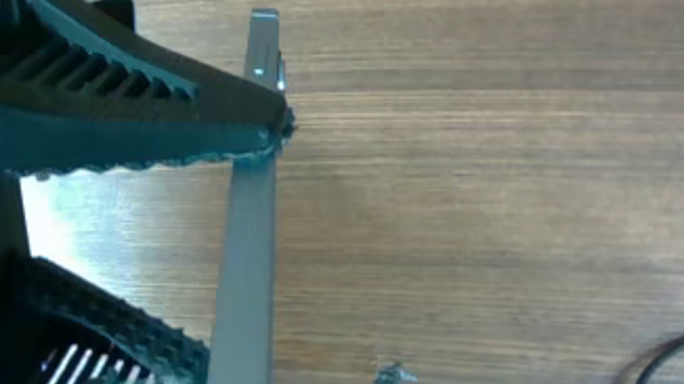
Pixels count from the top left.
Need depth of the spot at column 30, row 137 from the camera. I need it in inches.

4.2

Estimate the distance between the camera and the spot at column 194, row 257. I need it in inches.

15.0

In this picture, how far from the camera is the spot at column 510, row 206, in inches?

15.1

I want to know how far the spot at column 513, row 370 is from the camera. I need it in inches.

14.3

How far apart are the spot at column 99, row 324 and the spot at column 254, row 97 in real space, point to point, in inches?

3.2

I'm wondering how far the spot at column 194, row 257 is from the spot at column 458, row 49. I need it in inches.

7.7

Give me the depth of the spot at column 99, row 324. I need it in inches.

6.7

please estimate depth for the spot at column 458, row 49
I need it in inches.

16.1

